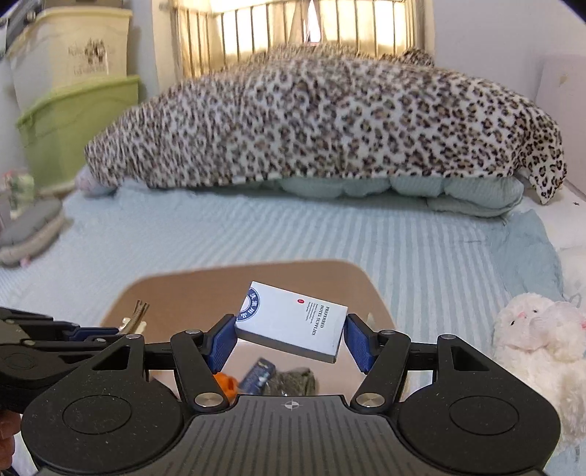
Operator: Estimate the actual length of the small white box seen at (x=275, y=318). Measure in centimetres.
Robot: 5.1
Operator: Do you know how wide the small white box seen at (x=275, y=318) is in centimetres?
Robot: 2.9
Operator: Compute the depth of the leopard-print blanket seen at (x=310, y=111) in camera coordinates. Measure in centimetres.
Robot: 56.3
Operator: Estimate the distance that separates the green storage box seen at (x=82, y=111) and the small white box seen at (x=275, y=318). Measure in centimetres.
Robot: 135.8
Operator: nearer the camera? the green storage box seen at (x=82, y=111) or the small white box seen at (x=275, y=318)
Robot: small white box
